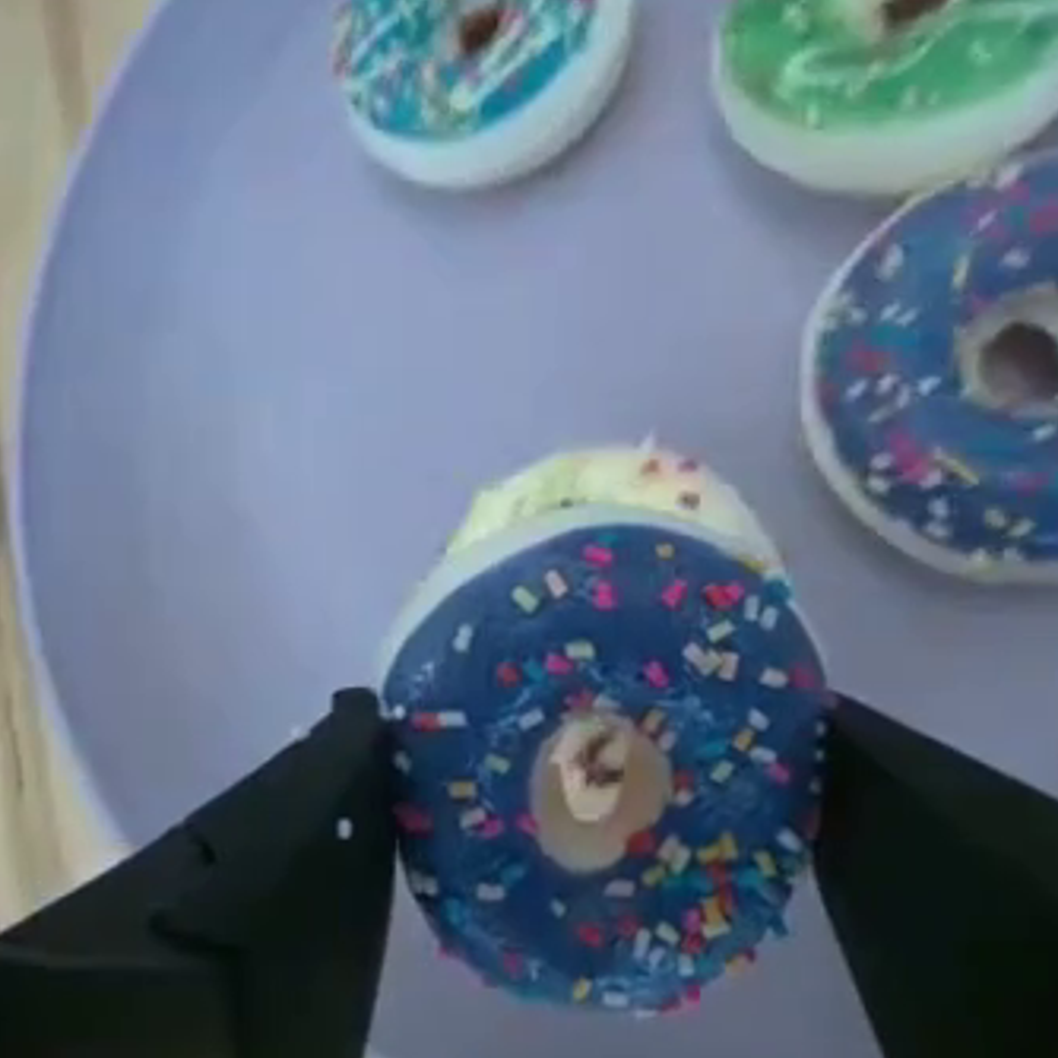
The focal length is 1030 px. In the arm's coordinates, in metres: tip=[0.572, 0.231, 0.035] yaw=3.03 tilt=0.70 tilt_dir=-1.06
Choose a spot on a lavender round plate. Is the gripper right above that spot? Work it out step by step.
Lavender round plate: pixel (331, 340)
Where the gripper would land: (599, 730)
Offset right in the picture ~ -0.056 m
Offset up in the picture ~ 0.064 m
Picture right, in the arm's axes = (cos(yaw), sin(yaw)) = (cos(3.03), sin(3.03)) = (-0.994, 0.111)
Picture up, in the arm's axes = (-sin(yaw), cos(yaw)) = (-0.111, -0.994)
Move = offset right * picture right + offset up * picture up = -0.056 * (-0.994, 0.111) + 0.064 * (-0.111, -0.994) = (0.049, -0.070) m
Goal = tip + move = (0.572, 0.231) + (0.049, -0.070) = (0.621, 0.161) m
Distance to move = sqrt(0.049**2 + (-0.070)**2) = 0.085 m
Lined up (within 0.02 m)? 0.085 >= 0.02, so no
